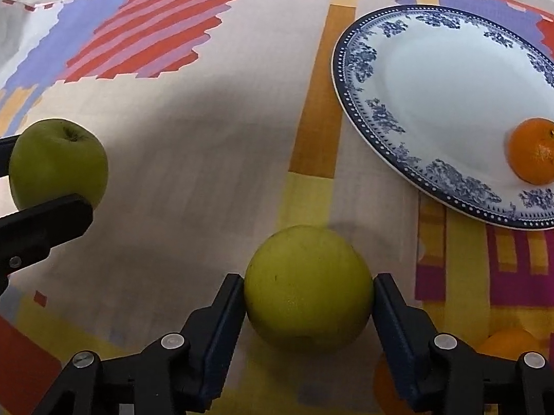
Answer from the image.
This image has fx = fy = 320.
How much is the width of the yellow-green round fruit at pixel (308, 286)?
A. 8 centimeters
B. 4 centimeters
B.
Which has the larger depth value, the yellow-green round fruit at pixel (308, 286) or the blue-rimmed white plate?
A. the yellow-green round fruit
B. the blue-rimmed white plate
B.
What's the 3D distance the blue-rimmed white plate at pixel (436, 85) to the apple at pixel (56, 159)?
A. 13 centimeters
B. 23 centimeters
B.
